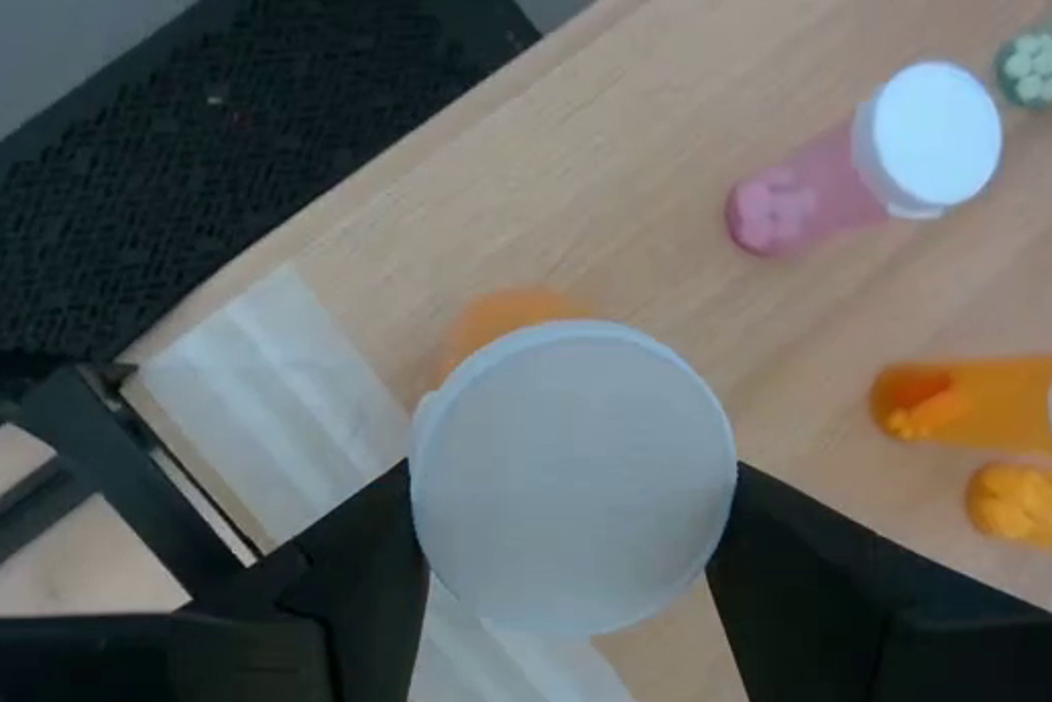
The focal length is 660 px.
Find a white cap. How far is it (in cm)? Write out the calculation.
Position in the image: (928, 129)
Edges: (884, 86), (975, 194)
Size in pixels = √((975 − 884)² + (194 − 86)²) = 141 px
Real size ≈ 2.6 cm
Distance = focal length × real size / size in pixels = 660 × 2.6 / 141 = 12.2 cm
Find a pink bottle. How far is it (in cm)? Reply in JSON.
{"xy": [902, 163], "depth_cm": 11.6}
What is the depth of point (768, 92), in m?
0.176
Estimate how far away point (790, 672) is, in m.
0.076
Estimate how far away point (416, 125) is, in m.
0.570
